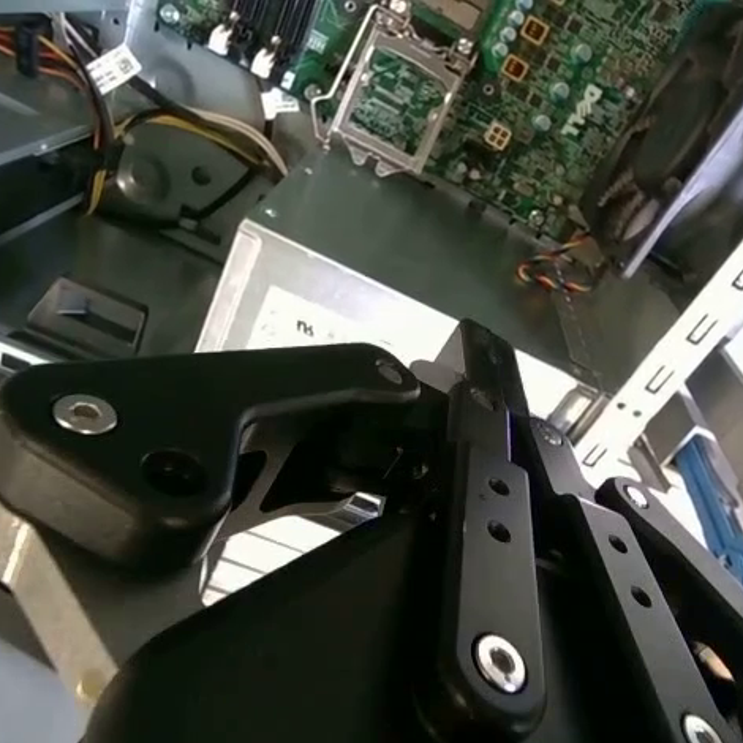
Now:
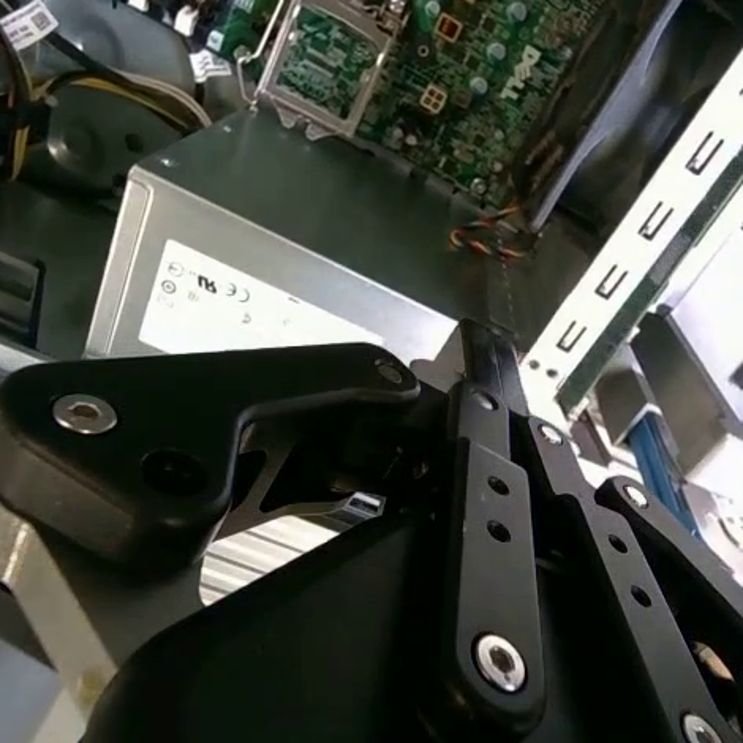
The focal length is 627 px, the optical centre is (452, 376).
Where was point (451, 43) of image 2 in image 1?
[516, 82]
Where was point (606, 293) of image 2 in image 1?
[695, 340]
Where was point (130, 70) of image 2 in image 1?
[201, 107]
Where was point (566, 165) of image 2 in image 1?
[659, 217]
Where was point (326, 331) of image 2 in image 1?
hidden
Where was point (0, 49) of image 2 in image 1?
[87, 93]
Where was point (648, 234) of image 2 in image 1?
[740, 286]
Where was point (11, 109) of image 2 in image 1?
[97, 151]
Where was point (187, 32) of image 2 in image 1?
[264, 74]
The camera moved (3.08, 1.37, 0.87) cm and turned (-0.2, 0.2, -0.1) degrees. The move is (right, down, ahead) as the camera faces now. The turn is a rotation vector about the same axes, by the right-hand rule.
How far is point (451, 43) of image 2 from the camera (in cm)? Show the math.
Match in image 1: (516, 82)
Lens distortion: small
Without the rotation = (516, 82) rotated by (0.2, -0.2, 0.1) degrees = (514, 80)
Disparity in x = 514 - 451 = 63 px
Pixels from centre = 514 - 452 = 62 px
Depth = (focal length · move right - pixels from centre · move ahead) / disparity = (627 · 3.08 - 62 · 0.87) / 63 = (1931.16 - 53.94) / 63 = 1877.22 / 63 = 29.8 cm
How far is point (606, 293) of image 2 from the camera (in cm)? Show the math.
Match in image 1: (695, 340)
Lens distortion: small
Without the rotation = (695, 340) rotated by (0.2, -0.2, 0.1) degrees = (693, 338)
Disparity in x = 693 - 606 = 87 px
Pixels from centre = 693 - 452 = 241 px
Depth = (focal length · move right - pixels from centre · move ahead) / disparity = (627 · 3.08 - 241 · 0.87) / 87 = (1931.16 - 209.67) / 87 = 1721.49 / 87 = 19.8 cm
